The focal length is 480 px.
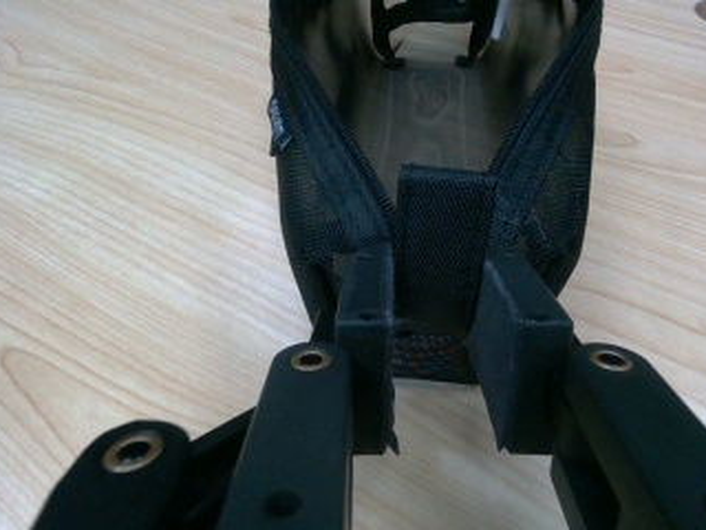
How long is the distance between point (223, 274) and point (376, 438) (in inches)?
4.80

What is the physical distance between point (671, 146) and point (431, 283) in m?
0.191

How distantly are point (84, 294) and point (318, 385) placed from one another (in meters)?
0.151

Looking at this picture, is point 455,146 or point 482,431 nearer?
point 482,431

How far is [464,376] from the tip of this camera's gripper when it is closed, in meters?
0.039

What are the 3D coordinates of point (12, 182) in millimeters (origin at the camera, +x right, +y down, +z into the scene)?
(-155, -38, 228)

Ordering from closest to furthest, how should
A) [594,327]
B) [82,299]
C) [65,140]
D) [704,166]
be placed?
[594,327] → [82,299] → [704,166] → [65,140]

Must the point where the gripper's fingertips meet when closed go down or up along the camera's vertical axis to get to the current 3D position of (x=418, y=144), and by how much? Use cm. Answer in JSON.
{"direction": "up", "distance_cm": 6.2}

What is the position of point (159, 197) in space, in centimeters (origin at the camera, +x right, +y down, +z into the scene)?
(-8.4, -2.9, 21.5)

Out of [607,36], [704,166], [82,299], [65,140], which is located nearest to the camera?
[82,299]

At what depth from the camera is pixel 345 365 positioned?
7.0 centimetres

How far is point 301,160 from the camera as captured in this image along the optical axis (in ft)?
0.357

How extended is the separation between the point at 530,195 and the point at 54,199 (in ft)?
0.684

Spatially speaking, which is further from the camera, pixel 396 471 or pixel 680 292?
pixel 680 292

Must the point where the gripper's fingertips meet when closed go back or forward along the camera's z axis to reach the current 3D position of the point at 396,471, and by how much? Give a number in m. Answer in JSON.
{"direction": "forward", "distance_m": 0.026}

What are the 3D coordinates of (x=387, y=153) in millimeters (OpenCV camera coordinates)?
(16, -51, 219)

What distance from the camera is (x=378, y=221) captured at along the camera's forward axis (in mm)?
95

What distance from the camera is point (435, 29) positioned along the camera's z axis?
27.9cm

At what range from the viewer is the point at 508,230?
94mm

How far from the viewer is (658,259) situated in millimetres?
175

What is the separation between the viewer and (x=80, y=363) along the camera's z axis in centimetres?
16.7

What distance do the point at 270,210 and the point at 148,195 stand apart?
0.185 feet

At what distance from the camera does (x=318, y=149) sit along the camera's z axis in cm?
10.4

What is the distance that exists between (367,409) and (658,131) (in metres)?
0.224

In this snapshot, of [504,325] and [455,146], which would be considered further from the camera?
[455,146]

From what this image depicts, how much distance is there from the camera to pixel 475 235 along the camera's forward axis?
88 mm

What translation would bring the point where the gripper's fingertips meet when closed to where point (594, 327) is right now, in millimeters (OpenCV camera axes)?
(67, 15, 48)
